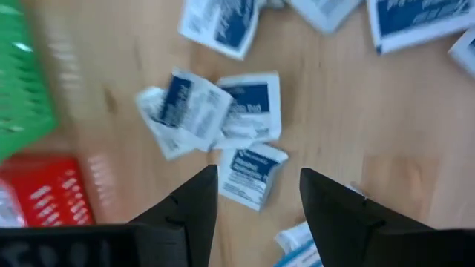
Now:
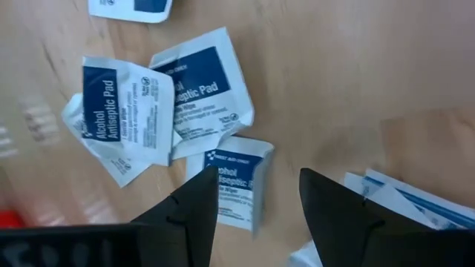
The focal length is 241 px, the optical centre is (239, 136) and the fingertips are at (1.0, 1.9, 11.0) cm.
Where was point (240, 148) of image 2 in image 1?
[264, 153]
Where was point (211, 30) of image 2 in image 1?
[268, 72]
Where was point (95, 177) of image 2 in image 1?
[148, 149]
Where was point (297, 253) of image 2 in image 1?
[286, 232]
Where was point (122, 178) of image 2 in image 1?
[169, 153]
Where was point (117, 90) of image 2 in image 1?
[189, 95]
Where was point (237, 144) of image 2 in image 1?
[262, 150]
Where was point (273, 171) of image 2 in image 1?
[283, 173]
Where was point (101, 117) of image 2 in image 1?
[171, 109]
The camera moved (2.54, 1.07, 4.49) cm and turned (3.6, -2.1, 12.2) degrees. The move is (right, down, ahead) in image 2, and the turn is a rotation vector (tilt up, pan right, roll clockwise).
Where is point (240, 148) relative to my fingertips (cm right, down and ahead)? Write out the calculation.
Match in image 1: (264, 153)
Lens distortion: small
With the camera's turn undone = (264, 153) rotated by (-3.6, 2.1, -12.2) degrees = (278, 162)
Shift in x = 278 - 240 = 38 px
Pixels from centre = 278 - 239 = 39 px
Depth = (focal length * move right - pixels from centre * move ahead) / shift = (241 * 2.54 - 39 * 4.49) / 38 = (612.14 - 175.11) / 38 = 437.03 / 38 = 11.5 cm
Right of the camera = (x - centre x) * depth / focal length = (240 - 239) * 11.5 / 241 = 0.0 cm
Down from the camera = (y - centre y) * depth / focal length = (148 - 136) * 11.5 / 241 = 0.6 cm
Offset = (right, down, depth) - fingertips = (0.0, 0.6, 11.5) - (1.0, 1.9, 11.0) = (-1.0, -1.3, 0.5) cm
Between the fingers? maybe
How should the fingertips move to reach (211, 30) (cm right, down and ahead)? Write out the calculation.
Match in image 1: (268, 72)
Lens distortion: small
With the camera's turn undone = (268, 72) rotated by (-3.6, 2.1, -12.2) degrees = (264, 82)
Shift in x = 264 - 211 = 53 px
Pixels from centre = 264 - 239 = 25 px
Depth = (focal length * move right - pixels from centre * move ahead) / shift = (241 * 2.54 - 25 * 4.49) / 53 = (612.14 - 112.25) / 53 = 499.89 / 53 = 9.4 cm
Right of the camera = (x - centre x) * depth / focal length = (211 - 239) * 9.4 / 241 = -1.1 cm
Down from the camera = (y - centre y) * depth / focal length = (30 - 136) * 9.4 / 241 = -4.1 cm
Offset = (right, down, depth) - fingertips = (-1.1, -4.1, 9.4) - (1.0, 1.9, 11.0) = (-2.1, -6.0, -1.6) cm
Between the fingers? no
